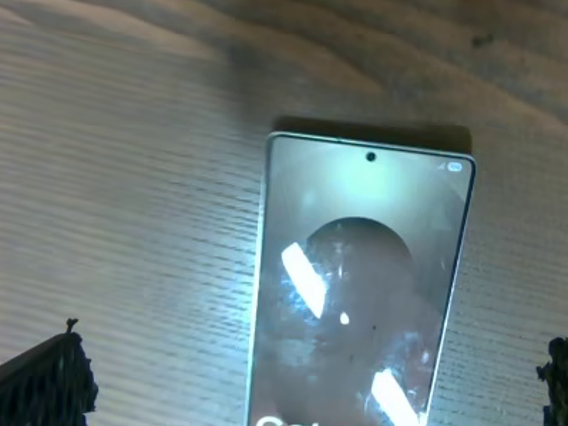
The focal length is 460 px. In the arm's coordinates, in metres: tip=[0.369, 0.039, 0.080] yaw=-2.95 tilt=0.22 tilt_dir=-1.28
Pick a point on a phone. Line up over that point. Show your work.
Phone: pixel (365, 200)
Going straight down, the gripper lands at: (332, 236)
Gap right in the picture ≈ 0.012 m
Gap up in the picture ≈ 0.015 m
Picture right, in the arm's axes = (cos(yaw), sin(yaw)) = (cos(-2.95), sin(-2.95)) = (-0.982, -0.190)
Picture up, in the arm's axes = (-sin(yaw), cos(yaw)) = (0.190, -0.982)
Move = gap right × picture right + gap up × picture up = 0.012 × (-0.982, -0.190) + 0.015 × (0.190, -0.982) = (-0.009, -0.017) m
New position = tip + move = (0.369, 0.039) + (-0.009, -0.017) = (0.360, 0.022) m
Length of the move = √((-0.009)² + (-0.017)²) = 0.019 m
Lined up to begin with (within 0.02 m)? 0.019 < 0.02, so yes
